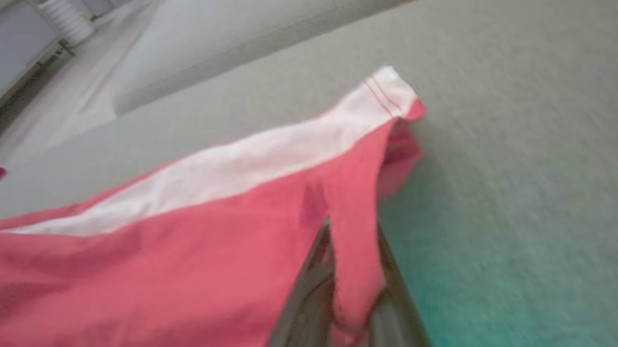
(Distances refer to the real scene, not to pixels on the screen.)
Query: Checking: how far is the spot at x=24, y=261 from the spot at x=543, y=311?
Result: roughly 25.4 centimetres
Query: what depth is the spot at x=543, y=311 at
Result: roughly 9.7 centimetres
Query: What's the depth to the spot at x=122, y=269?
Result: roughly 16.8 centimetres
Query: How far is the spot at x=333, y=111 from where the picture was taken?
Result: roughly 18.3 centimetres
Query: If you stretched a string from the spot at x=333, y=111 straight to the spot at x=334, y=81, how long would it be?
Result: roughly 6.6 centimetres
Query: Does the spot at x=532, y=178 appear deeper in the image than the spot at x=334, y=81?
Result: no
